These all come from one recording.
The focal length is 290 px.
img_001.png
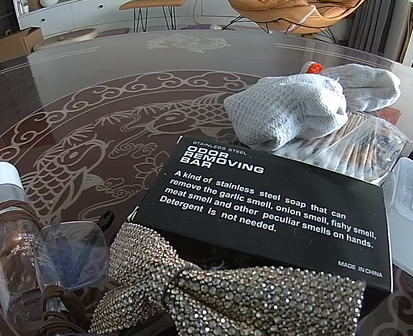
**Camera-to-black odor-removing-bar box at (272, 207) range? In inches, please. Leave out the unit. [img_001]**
4.3

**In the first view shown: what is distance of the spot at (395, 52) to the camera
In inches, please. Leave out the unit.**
64.1

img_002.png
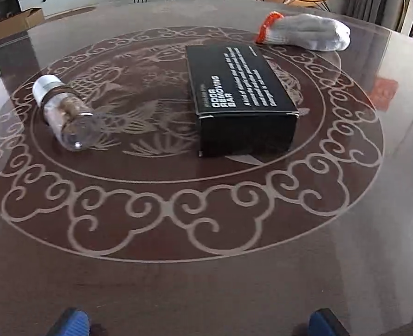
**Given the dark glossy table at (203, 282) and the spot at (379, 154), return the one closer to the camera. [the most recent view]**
dark glossy table at (203, 282)

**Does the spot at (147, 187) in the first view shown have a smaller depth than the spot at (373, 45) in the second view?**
Yes.

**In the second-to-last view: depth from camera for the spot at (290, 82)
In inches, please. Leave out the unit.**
6.4

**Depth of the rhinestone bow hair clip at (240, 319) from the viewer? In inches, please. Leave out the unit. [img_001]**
2.5

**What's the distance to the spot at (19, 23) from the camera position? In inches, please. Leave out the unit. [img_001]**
86.7

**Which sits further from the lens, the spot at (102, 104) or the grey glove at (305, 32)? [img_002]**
grey glove at (305, 32)

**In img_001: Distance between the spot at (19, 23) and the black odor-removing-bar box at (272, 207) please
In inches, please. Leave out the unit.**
127.8

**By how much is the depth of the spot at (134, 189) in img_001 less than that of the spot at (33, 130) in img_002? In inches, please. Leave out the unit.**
1.2

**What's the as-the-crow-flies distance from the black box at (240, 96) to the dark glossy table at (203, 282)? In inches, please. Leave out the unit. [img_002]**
4.1

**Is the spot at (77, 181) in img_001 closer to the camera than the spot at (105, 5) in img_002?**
Yes.

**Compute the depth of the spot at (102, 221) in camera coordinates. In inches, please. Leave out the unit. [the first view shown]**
5.6

